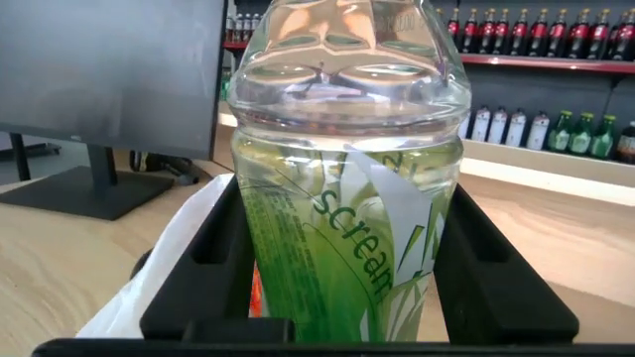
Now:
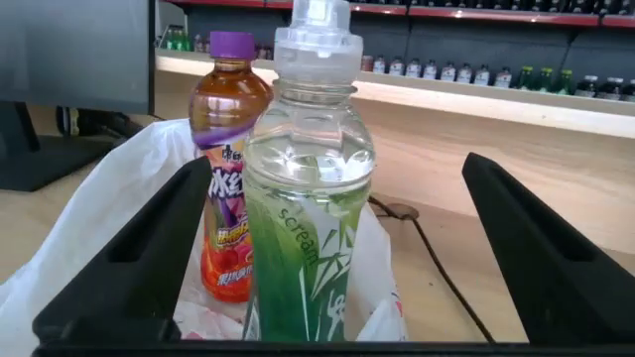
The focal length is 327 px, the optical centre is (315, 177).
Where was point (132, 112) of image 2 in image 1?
[195, 158]
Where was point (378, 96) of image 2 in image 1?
hidden
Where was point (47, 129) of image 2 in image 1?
[121, 165]
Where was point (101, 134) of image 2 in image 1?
[164, 171]
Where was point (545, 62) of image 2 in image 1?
[586, 107]
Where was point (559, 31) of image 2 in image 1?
[600, 77]
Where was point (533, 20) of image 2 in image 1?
[573, 67]
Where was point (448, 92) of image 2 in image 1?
[465, 157]
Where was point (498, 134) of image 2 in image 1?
[517, 190]
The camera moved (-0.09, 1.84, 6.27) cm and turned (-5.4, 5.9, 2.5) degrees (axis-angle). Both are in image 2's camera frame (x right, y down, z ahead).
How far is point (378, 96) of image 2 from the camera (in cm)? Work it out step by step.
Match in image 1: hidden, so can't triangulate
Depth ≈ 34.5 cm
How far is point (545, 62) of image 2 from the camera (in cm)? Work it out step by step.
Match in image 1: (586, 107)
Lens distortion: small
Without the rotation = (586, 107) rotated by (5.4, -5.9, -2.5) degrees = (536, 70)
Disparity in x = 536 - 545 = -9 px, too small to triangulate
Depth ≈ 155.9 cm
